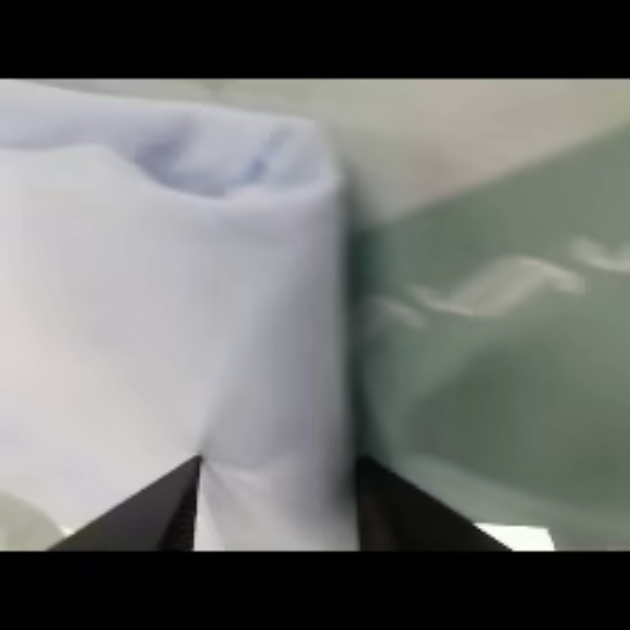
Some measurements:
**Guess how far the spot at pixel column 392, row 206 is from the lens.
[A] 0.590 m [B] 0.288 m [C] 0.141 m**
C

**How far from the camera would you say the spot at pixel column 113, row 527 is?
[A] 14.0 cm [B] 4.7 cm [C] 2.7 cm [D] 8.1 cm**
A

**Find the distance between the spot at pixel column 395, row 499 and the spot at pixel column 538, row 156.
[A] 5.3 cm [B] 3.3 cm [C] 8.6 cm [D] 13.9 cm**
C

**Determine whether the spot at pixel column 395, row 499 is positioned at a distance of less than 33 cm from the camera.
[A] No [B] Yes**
B

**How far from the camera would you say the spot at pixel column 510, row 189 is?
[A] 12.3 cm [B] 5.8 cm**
A

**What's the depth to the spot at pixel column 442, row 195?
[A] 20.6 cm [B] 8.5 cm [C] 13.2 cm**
C

